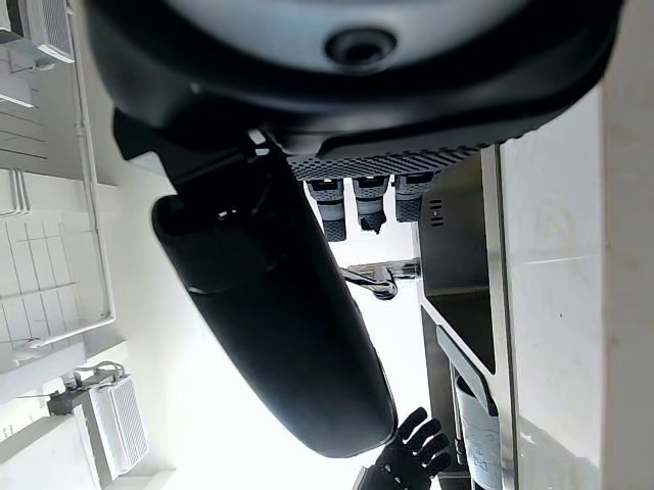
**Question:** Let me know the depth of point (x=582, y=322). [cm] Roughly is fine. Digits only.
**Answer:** 15

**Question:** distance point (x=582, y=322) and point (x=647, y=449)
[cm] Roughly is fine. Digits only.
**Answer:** 6

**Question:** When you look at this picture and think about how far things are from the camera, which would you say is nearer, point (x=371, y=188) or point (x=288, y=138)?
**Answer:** point (x=288, y=138)

